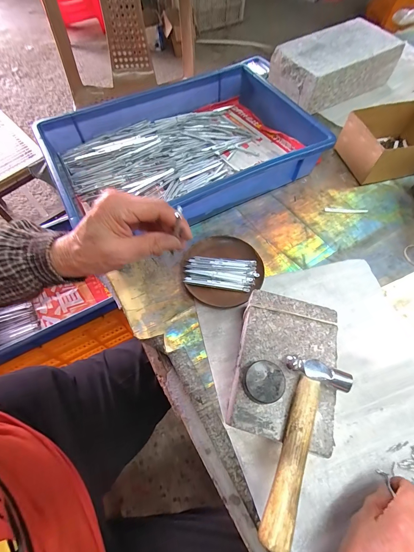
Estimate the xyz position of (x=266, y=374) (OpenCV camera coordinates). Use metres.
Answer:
(0.057, 0.095, 0.257)

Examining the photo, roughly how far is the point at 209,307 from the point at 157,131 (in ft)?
1.20

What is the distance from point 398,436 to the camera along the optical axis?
30.4 cm

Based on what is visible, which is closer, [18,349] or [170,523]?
[170,523]

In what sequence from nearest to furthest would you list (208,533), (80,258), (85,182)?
(80,258)
(208,533)
(85,182)

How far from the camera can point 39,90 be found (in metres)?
1.61

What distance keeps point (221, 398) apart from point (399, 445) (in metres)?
0.20

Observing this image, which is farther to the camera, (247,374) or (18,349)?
(18,349)

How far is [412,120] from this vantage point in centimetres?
50.6

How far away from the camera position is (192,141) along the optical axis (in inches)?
20.12

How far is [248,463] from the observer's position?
0.29 metres

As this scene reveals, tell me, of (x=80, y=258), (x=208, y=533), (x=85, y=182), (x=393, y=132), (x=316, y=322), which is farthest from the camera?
(x=393, y=132)

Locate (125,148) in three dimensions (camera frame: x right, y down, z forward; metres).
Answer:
(-0.150, -0.233, 0.491)

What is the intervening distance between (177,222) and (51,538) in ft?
0.98

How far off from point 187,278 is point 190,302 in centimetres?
3.4

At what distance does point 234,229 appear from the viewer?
0.44 metres

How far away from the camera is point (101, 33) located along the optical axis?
60.76 inches

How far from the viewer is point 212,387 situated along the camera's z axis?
0.33 meters

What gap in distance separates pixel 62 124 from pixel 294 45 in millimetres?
492

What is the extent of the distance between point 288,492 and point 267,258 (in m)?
0.28

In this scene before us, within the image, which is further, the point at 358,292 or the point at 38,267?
the point at 358,292

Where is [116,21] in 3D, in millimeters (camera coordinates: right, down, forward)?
(-250, -704, 741)

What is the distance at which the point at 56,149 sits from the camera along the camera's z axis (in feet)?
1.61
